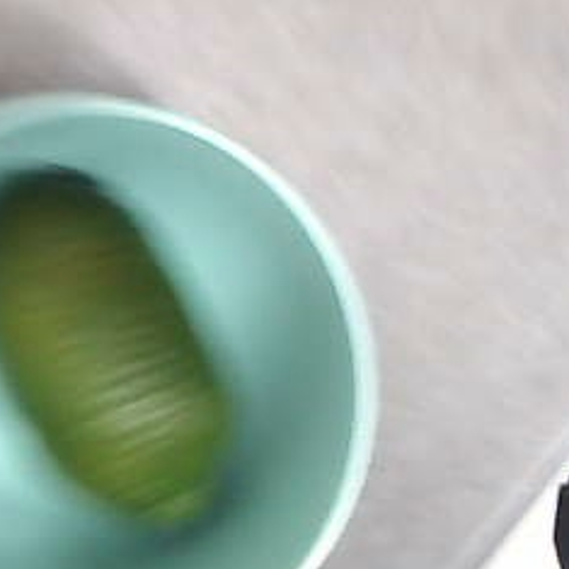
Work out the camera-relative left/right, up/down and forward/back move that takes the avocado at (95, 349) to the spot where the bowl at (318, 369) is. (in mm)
Right: 51mm, down: 6mm, forward: 17mm.
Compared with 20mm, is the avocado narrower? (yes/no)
No.
